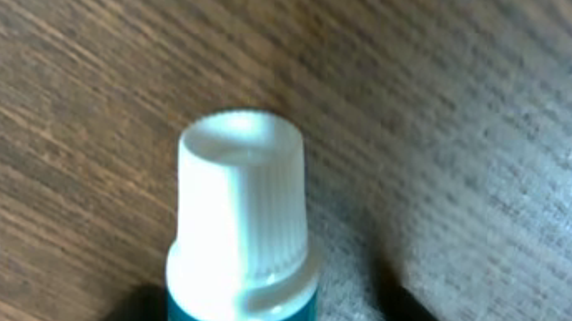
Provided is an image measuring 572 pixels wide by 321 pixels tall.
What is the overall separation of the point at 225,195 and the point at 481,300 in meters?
0.057

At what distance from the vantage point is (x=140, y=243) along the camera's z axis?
0.090 meters

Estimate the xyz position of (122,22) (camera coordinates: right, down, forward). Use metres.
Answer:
(-0.022, -0.019, 0.071)

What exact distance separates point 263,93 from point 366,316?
4.7cm

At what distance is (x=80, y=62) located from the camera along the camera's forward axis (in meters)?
0.074

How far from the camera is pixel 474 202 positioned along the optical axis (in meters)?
0.087

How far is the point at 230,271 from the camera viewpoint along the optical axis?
2.69 inches

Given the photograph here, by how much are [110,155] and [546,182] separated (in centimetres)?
6.8

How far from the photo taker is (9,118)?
78 millimetres

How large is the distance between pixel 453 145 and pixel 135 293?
0.182 ft

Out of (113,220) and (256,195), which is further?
(113,220)

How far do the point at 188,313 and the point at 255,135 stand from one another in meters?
0.025

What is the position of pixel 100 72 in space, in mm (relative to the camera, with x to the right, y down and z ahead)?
(-26, -12, 74)

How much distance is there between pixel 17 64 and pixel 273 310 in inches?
1.91

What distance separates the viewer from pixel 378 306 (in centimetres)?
9.9

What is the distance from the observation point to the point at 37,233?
89mm

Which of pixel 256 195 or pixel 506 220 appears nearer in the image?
pixel 256 195

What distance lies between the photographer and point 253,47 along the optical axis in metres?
0.073

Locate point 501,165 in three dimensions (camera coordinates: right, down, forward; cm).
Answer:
(3.3, 0.1, 8.4)

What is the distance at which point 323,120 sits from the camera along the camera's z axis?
0.260 feet
